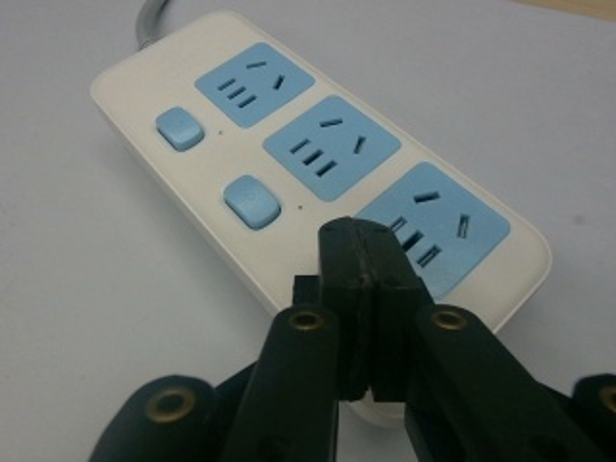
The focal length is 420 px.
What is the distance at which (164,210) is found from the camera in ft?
0.546

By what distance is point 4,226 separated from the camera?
0.168m

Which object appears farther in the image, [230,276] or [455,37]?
[455,37]

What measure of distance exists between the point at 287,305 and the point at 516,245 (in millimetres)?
65

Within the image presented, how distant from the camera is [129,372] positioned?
135mm

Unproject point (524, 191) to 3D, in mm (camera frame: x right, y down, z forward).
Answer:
(83, -15, 159)

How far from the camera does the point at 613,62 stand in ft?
0.625

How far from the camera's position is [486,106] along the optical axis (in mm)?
182

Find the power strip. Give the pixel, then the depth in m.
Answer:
(293, 181), 0.131 m

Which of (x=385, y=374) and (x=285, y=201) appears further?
(x=285, y=201)

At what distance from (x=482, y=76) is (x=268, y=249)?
140 millimetres

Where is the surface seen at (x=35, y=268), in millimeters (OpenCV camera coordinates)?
(-102, 14, 157)

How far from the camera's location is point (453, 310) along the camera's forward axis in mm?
72

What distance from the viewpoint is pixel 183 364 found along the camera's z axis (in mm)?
135

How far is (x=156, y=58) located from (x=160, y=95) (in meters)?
0.021

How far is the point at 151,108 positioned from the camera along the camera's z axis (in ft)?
0.501

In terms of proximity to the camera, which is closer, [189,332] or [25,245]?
[189,332]

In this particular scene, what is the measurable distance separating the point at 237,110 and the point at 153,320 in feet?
0.257
